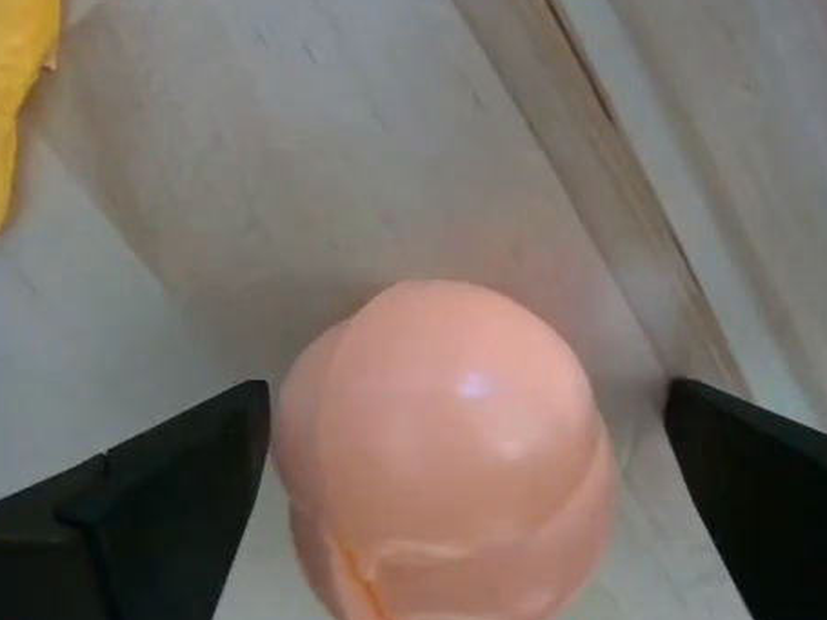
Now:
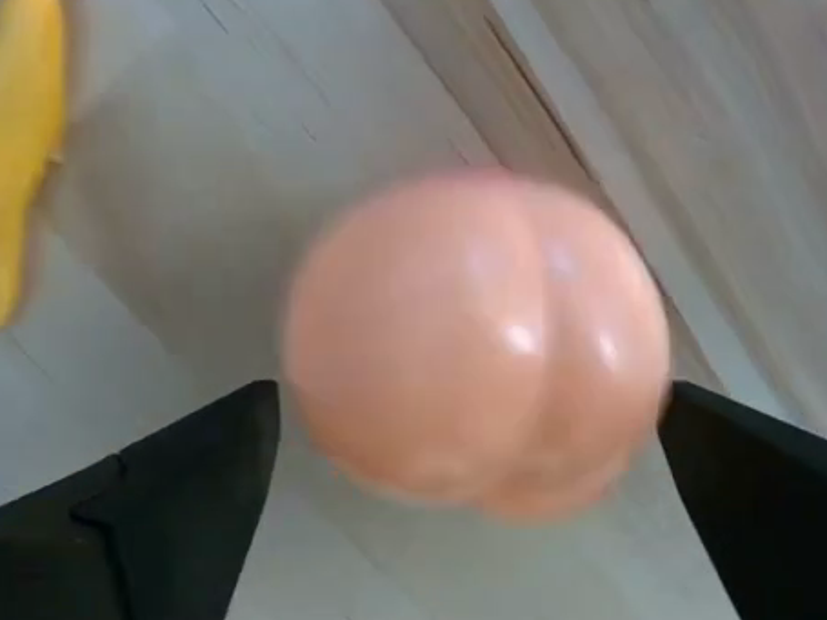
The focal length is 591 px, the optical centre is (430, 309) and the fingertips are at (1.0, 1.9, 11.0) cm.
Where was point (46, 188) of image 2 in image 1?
[38, 94]
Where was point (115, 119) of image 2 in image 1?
[113, 34]
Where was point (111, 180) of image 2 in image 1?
[106, 95]
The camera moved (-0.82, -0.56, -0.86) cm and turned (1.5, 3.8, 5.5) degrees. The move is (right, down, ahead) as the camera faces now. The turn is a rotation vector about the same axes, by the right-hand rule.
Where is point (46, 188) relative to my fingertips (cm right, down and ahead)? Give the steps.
Same point in image 1: (38, 94)
Lens distortion: small
With the camera's turn undone = (38, 94) rotated by (-1.5, -3.8, -5.5) degrees = (-37, 143)
Disparity in x = -37 - 46 = -83 px
Pixels from centre = -37 - 430 = -467 px
Depth = (focal length · move right - pixels from centre · move ahead) / disparity = (591 · (-0.82) - (-467) · (-0.86)) / (-83) = (-484.62 - 401.62) / (-83) = -886.24 / (-83) = 10.7 cm
Right of the camera = (x - centre x) · depth / focal length = (46 - 430) · 10.7 / 591 = -7.0 cm
Down from the camera = (y - centre y) · depth / focal length = (188 - 309) · 10.7 / 591 = -2.2 cm
Offset = (right, down, depth) - fingertips = (-7.0, -2.2, 10.7) - (1.0, 1.9, 11.0) = (-8.0, -4.1, -0.3) cm
Between the fingers? no
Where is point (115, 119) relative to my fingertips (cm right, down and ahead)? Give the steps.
Same point in image 1: (113, 34)
Lens distortion: small
With the camera's turn undone = (113, 34) rotated by (-1.5, -3.8, -5.5) degrees = (39, 76)
Disparity in x = 39 - 115 = -76 px
Pixels from centre = 39 - 430 = -391 px
Depth = (focal length · move right - pixels from centre · move ahead) / disparity = (591 · (-0.82) - (-391) · (-0.86)) / (-76) = (-484.62 - 336.26) / (-76) = -820.88 / (-76) = 10.8 cm
Right of the camera = (x - centre x) · depth / focal length = (115 - 430) · 10.8 / 591 = -5.8 cm
Down from the camera = (y - centre y) · depth / focal length = (119 - 309) · 10.8 / 591 = -3.5 cm
Offset = (right, down, depth) - fingertips = (-5.8, -3.5, 10.8) - (1.0, 1.9, 11.0) = (-6.8, -5.4, -0.2) cm
Between the fingers? no
